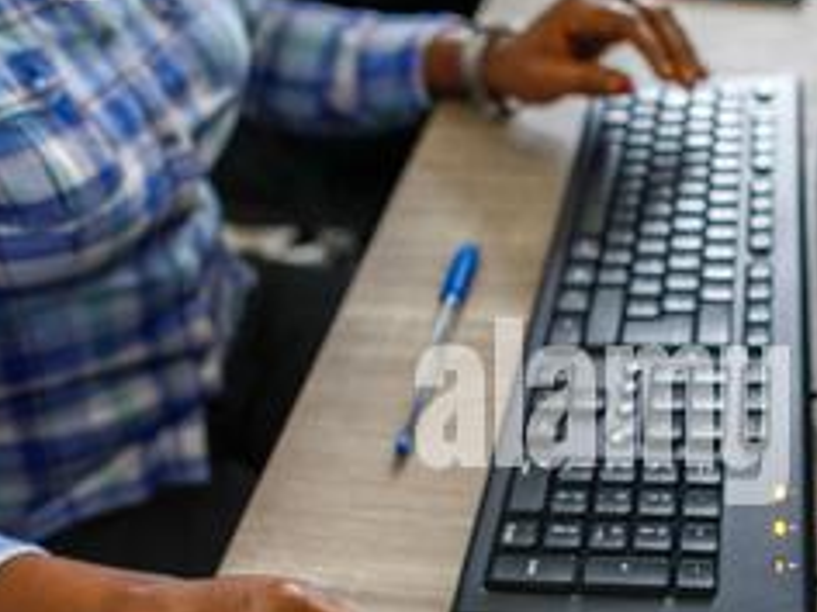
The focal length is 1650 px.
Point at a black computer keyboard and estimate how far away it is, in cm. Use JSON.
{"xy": [662, 382], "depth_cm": 79.5}
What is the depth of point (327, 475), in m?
0.807
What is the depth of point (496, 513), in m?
0.748
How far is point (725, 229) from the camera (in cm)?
89.6
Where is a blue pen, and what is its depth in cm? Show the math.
Location: (441, 337)
Edges: (399, 458), (469, 243)
Size in pixels = √((469 - 399)² + (458 - 243)²) = 226 px
Real size ≈ 12.4 cm
Distance = focal length × real size / size in pixels = 1650 × 12.4 / 226 = 90.5 cm
